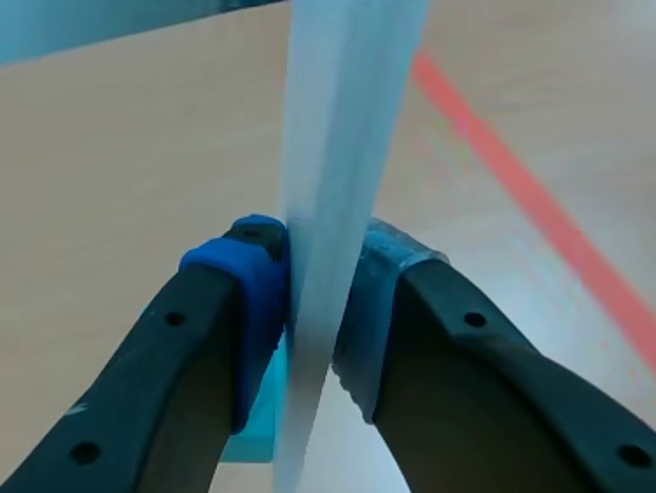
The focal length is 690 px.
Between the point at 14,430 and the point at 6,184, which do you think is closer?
the point at 14,430

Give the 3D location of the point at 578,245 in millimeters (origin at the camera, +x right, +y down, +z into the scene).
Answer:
(124, -1, 359)

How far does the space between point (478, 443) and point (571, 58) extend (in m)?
0.41

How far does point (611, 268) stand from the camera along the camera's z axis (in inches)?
13.79

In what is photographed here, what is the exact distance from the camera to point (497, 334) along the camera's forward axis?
91mm

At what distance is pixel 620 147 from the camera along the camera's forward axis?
0.40 metres

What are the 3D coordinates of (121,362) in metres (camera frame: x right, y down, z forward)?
(-0.025, 0.014, 0.081)

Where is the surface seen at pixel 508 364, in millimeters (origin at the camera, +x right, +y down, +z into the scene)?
(21, 14, 83)

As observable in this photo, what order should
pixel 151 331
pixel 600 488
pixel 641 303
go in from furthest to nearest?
pixel 641 303 → pixel 151 331 → pixel 600 488

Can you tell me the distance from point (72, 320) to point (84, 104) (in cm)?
16.8

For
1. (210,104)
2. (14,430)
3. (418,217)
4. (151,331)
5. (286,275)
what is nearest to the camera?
(151,331)

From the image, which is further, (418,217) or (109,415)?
(418,217)

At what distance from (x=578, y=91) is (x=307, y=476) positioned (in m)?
0.29

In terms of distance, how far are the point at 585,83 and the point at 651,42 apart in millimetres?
63

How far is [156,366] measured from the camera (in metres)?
0.08

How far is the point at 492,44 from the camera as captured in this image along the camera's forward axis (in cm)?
46.3

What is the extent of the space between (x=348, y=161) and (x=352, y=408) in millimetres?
238

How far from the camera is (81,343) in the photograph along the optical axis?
31.9cm

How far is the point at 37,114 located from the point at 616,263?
1.139 feet

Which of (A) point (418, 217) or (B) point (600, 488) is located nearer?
(B) point (600, 488)

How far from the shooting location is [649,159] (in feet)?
1.30

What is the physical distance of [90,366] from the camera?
31.2cm

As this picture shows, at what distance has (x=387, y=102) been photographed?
7.1cm
